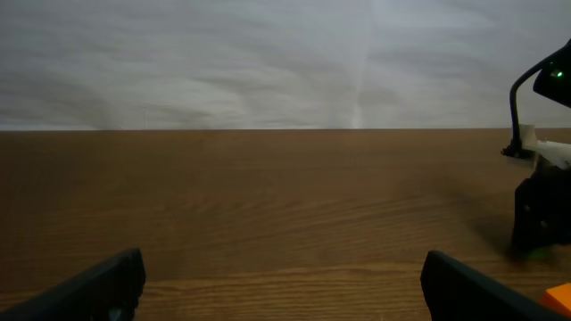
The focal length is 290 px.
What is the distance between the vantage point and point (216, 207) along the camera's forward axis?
40.1 cm

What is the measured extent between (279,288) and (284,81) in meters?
0.432

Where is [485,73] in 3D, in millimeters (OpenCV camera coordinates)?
(467, -199, 648)

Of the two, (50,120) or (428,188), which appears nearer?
(428,188)

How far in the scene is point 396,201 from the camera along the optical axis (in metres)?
0.430

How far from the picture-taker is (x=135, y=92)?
0.576 metres

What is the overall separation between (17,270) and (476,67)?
0.851m

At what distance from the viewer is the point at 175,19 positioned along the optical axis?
524mm

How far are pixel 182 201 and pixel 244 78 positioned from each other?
30.0cm

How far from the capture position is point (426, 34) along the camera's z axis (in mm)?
590

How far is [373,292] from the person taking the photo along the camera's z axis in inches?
11.44

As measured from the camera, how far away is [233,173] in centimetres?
48.0

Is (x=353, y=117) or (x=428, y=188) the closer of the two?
(x=428, y=188)

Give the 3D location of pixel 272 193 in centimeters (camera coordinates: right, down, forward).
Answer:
(-1.0, 4.8, 43.5)

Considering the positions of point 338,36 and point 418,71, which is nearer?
point 338,36

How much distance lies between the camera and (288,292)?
287 millimetres

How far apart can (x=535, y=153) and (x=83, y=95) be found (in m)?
0.732

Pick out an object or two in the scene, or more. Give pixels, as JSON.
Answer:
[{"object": "orange cube", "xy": [559, 295]}]
